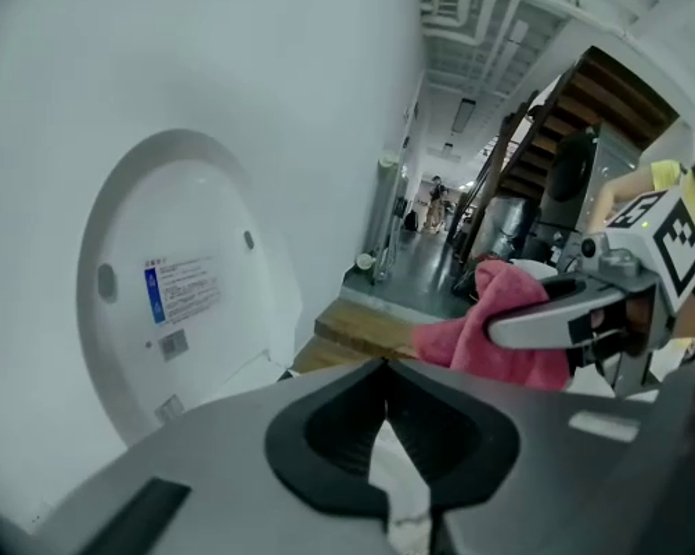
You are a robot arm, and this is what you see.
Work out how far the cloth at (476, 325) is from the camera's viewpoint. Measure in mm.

141 mm

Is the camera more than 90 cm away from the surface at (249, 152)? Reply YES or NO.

NO

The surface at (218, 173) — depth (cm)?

32.6 cm

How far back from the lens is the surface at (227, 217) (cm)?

37.0 cm

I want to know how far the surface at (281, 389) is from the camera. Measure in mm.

80 mm

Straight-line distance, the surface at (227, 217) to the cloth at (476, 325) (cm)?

42.7 cm

